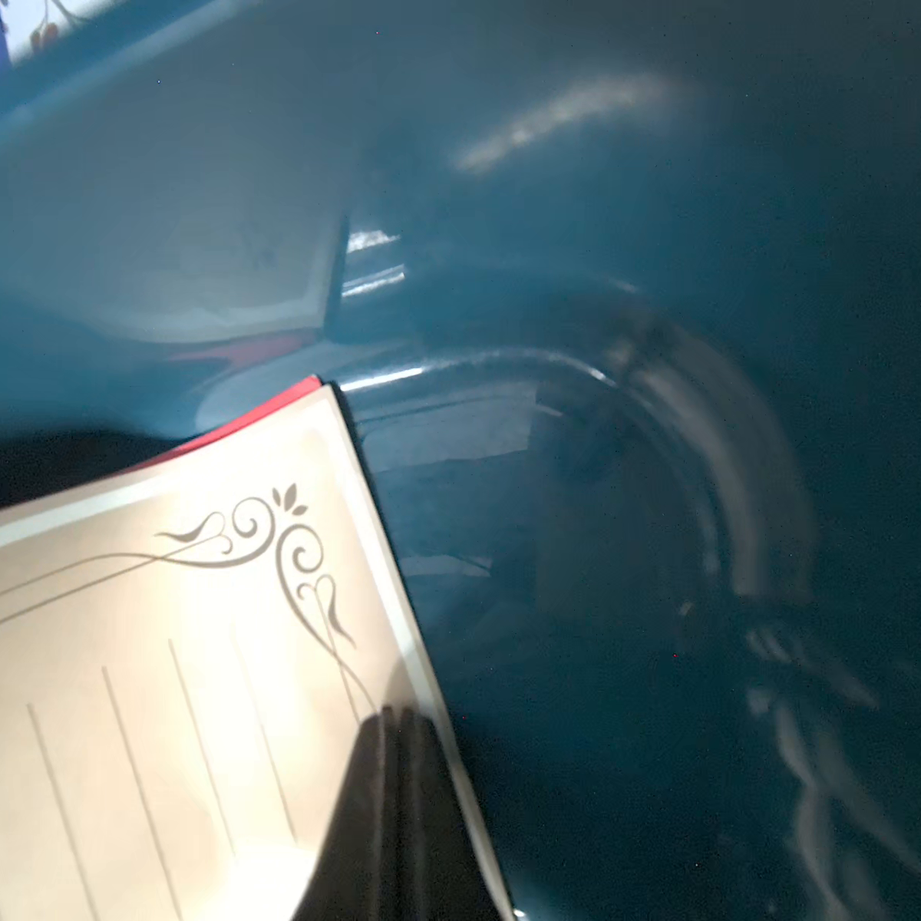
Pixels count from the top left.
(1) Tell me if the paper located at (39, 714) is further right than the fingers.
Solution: no
